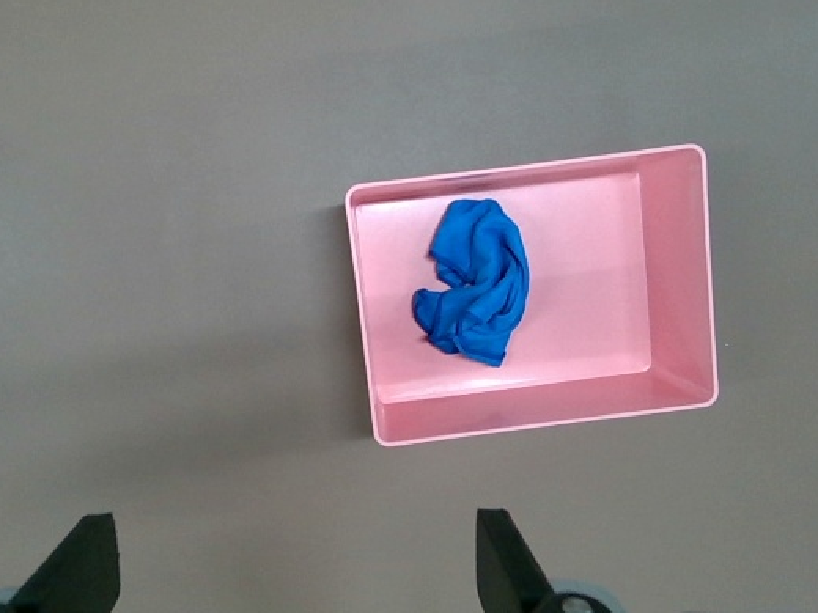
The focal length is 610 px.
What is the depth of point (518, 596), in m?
0.116
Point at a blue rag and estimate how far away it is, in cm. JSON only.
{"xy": [471, 318], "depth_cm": 60.5}
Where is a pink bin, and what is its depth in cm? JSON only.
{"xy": [614, 337], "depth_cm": 64.9}
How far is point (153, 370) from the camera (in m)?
0.647
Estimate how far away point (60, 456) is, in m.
0.659
